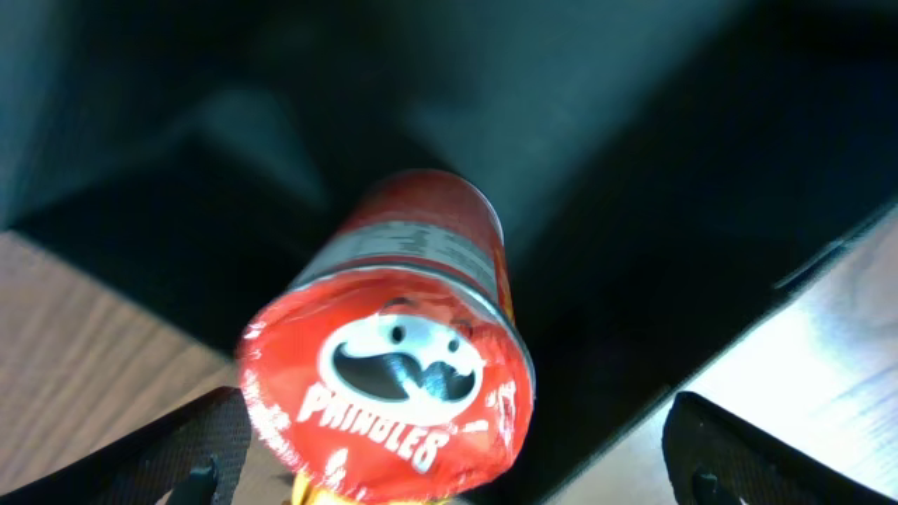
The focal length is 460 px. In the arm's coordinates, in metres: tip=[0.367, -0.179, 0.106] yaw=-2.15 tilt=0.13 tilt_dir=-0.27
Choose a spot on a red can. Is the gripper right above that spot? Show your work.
Red can: pixel (387, 369)
Where the gripper would land: (450, 387)
Gap right in the image ≈ -0.014 m
Gap up in the image ≈ 0.004 m
Image right, in the arm's axes = (cos(yaw), sin(yaw)) = (cos(-2.15), sin(-2.15)) = (-0.547, -0.837)
Image up, in the arm's axes = (-sin(yaw), cos(yaw)) = (0.837, -0.547)
Move = gap right × image right + gap up × image up = -0.014 × (-0.547, -0.837) + 0.004 × (0.837, -0.547) = (0.011, 0.010) m
Target = tip + move = (0.367, -0.179) + (0.011, 0.010) = (0.378, -0.169) m
Length of the move = √(0.011² + 0.010²) = 0.015 m
Lined up (within 0.02 m)? 0.015 < 0.02, so yes
